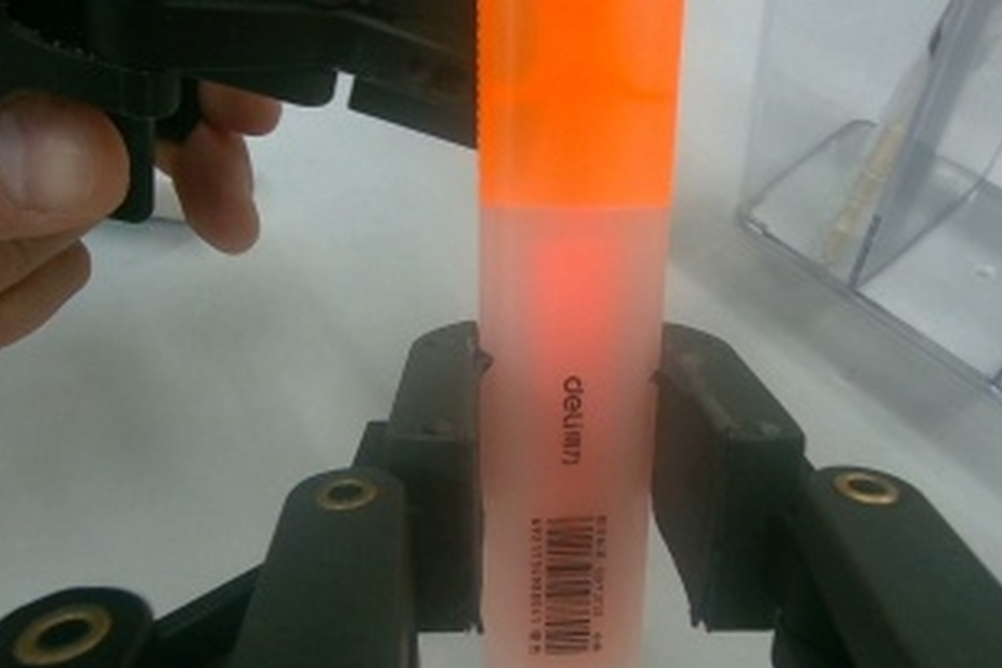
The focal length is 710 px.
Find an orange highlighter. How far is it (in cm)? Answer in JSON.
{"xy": [575, 56], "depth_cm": 7.2}
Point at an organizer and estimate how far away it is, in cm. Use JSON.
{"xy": [977, 154], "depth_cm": 13.3}
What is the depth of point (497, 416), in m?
0.08
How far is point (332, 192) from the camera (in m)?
0.24
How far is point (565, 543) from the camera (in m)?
0.09
